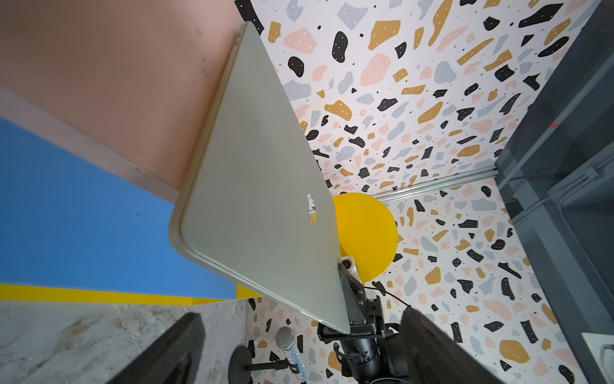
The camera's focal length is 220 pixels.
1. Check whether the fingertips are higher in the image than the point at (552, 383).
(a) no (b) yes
(b) yes
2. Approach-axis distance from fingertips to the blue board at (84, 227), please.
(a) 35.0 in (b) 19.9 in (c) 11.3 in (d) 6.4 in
(d) 6.4 in
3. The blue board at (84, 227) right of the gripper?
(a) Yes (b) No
(b) No
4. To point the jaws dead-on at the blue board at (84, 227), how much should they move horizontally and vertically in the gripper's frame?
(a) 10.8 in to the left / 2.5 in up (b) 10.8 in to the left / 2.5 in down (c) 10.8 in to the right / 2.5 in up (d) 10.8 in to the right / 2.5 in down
(b) 10.8 in to the left / 2.5 in down
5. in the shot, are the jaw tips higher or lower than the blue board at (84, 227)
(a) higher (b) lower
(b) lower
